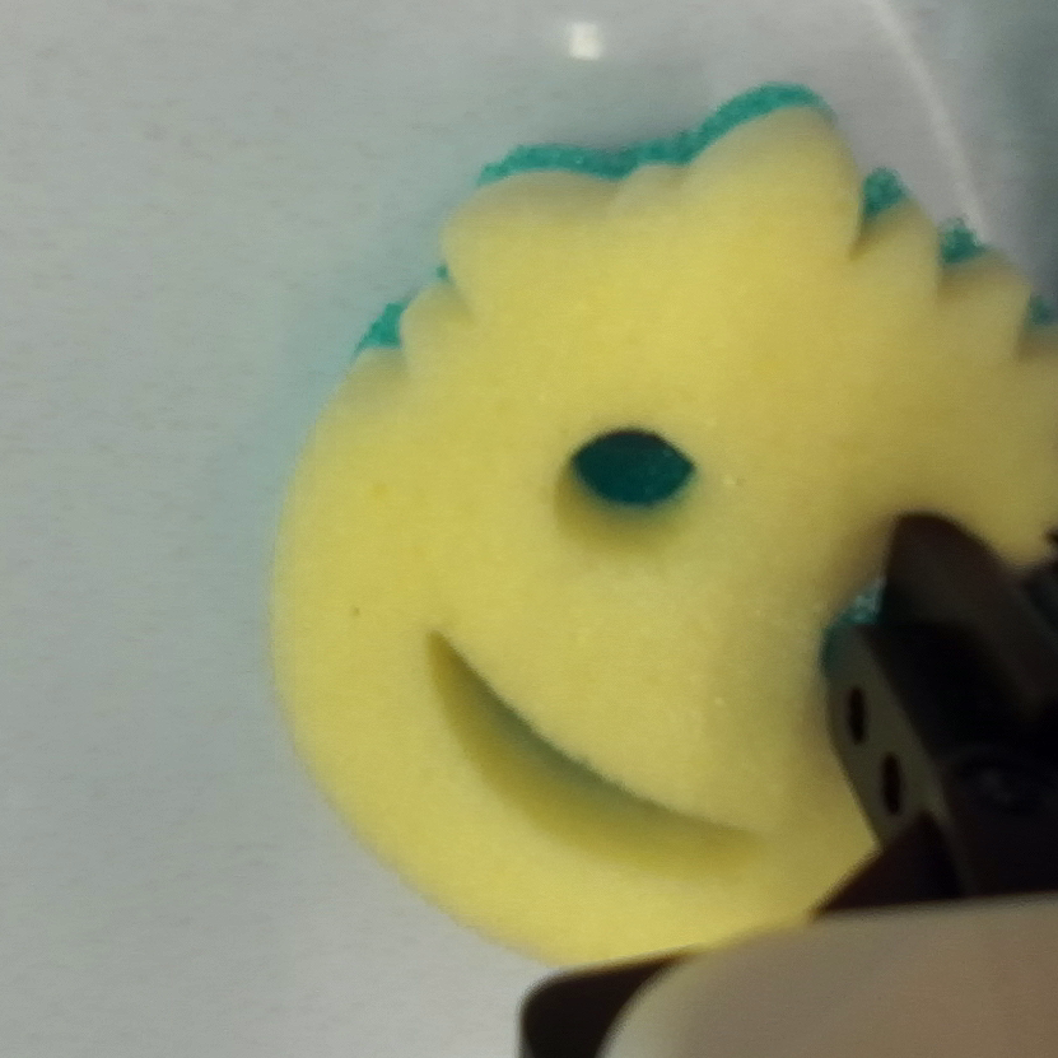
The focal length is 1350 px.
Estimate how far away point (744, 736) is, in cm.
15.6
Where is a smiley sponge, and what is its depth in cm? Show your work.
Position in the image: (711, 367)
Edge pixels: (411, 882), (901, 195)
Apparent size = sqrt((901 - 411)^2 + (882 - 195)^2) = 844 px
Real size: about 9.4 cm
Depth = focal length * real size / apparent size = 1350 * 9.4 / 844 = 15.0 cm
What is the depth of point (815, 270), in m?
0.14
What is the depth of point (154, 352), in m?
0.18
